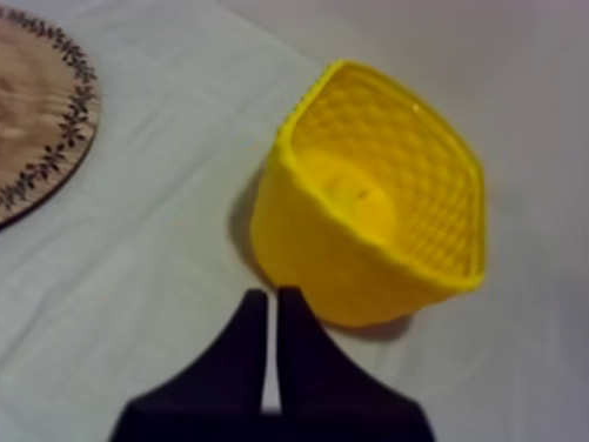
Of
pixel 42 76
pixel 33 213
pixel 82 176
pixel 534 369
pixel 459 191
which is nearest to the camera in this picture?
pixel 33 213

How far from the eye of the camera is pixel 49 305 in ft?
0.83

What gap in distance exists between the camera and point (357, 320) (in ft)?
1.11

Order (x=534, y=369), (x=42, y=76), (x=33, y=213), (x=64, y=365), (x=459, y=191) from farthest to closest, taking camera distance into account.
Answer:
1. (x=534, y=369)
2. (x=459, y=191)
3. (x=42, y=76)
4. (x=33, y=213)
5. (x=64, y=365)

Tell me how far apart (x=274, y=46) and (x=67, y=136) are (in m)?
0.33

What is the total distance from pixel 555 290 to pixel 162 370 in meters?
0.55

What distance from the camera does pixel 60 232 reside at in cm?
28.4

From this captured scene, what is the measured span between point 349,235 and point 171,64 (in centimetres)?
29.5

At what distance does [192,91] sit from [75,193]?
0.18 m

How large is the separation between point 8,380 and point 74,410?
0.04m

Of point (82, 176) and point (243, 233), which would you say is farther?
point (243, 233)

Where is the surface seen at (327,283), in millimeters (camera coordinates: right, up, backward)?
(22, -43, -310)

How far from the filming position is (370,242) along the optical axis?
0.27 metres

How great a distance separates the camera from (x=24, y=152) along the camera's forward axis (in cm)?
29.5

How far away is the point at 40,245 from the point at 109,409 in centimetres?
11.8

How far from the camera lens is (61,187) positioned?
11.93 inches

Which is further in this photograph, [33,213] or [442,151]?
[442,151]

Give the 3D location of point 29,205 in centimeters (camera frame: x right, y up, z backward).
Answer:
(-17.9, 1.1, -27.2)

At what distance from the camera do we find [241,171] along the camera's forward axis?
0.40 m

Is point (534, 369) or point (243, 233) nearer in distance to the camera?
point (243, 233)

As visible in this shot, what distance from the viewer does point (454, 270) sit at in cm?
34.2

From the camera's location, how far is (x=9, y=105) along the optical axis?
12.45 inches

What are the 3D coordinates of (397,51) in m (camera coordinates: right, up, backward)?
(0.133, 0.219, -0.550)
